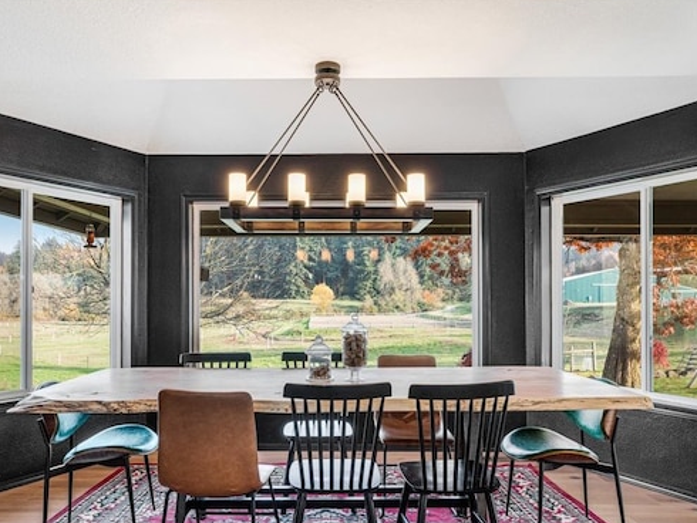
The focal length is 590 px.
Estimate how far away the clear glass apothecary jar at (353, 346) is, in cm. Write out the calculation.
Edge pixels: (354, 312), (354, 381)
True size ≈ 34.4 cm
Apparent size = 381 - 312 = 69 px
Distance = focal length * true size / apparent size = 590 * 34.4 / 69 = 294.1 cm
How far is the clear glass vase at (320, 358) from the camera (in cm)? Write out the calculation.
Edge pixels: (319, 335), (319, 381)
True size ≈ 23.1 cm
Apparent size = 381 - 335 = 46 px
Distance = focal length * true size / apparent size = 590 * 23.1 / 46 = 296.3 cm
